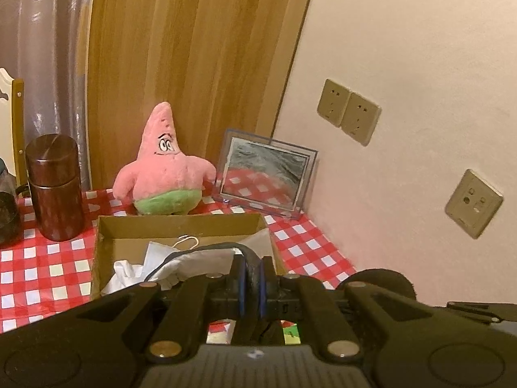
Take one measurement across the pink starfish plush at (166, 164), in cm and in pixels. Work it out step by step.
Real size ≈ 16.4 cm
Endpoints: (139, 149), (203, 185)
Size in pixels = sqrt((203 - 139)^2 + (185 - 149)^2) = 73 px
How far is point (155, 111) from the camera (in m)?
0.628
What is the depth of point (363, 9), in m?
0.537
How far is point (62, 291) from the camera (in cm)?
44.1
